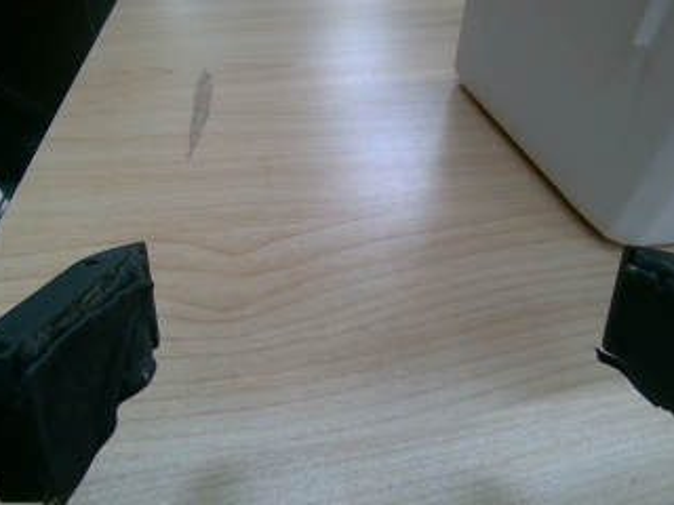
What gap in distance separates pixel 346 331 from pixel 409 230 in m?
0.055

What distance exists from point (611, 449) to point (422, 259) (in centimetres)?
8.1

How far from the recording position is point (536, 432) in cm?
12.4

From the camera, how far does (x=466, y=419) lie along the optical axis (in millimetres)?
126

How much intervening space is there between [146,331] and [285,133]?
0.160 m

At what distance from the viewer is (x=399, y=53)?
30.4 cm

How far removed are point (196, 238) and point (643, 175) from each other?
0.519 feet

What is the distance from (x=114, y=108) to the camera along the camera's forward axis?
24.1cm

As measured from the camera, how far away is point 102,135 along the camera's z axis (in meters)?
0.222

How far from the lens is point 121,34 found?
31.5 centimetres

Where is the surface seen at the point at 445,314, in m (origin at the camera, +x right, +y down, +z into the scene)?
(0.036, 0.021, 0.152)

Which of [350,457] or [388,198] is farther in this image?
[388,198]

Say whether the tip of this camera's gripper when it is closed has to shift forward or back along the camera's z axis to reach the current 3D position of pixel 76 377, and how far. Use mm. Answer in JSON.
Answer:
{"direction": "back", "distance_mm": 46}

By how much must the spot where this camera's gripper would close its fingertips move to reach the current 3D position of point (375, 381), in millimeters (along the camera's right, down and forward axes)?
(2, 36, 22)

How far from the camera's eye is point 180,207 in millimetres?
186

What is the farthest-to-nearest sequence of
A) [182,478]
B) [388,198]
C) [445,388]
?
[388,198] → [445,388] → [182,478]

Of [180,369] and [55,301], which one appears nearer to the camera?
[55,301]

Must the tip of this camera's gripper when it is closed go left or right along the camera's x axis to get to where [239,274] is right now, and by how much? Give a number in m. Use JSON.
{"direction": "left", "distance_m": 0.043}

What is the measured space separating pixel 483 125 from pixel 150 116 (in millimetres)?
174

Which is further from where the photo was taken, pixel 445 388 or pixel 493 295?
pixel 493 295

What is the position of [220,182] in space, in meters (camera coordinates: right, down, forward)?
(-0.051, -0.031, 0.199)

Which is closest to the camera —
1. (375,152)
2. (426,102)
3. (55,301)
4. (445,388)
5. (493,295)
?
(55,301)

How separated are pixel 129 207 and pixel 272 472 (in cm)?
12.3

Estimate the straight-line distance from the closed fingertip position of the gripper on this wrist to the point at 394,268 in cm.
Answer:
5.6

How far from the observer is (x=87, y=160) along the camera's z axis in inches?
8.12

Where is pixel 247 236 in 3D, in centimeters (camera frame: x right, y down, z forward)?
(-3.4, -0.6, 17.5)

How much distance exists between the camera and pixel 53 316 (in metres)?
0.062
